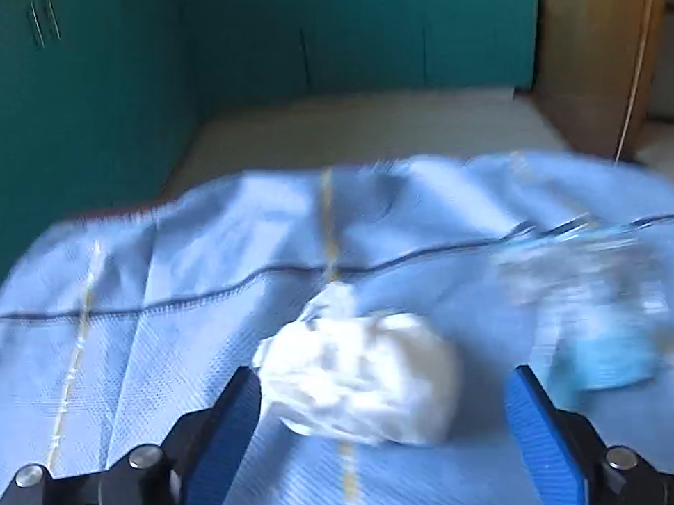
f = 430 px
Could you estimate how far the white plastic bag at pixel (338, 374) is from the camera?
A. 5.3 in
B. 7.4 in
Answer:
A
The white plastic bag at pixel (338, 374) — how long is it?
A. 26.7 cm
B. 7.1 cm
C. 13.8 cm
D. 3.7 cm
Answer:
B
